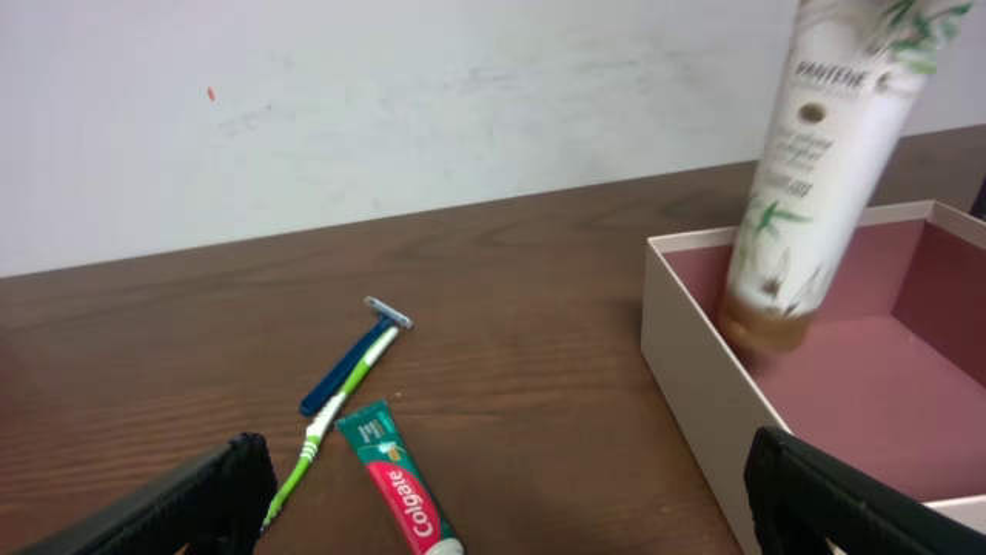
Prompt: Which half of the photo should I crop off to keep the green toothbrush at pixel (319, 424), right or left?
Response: Right.

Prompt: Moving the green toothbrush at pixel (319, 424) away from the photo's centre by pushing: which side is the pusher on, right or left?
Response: Right.

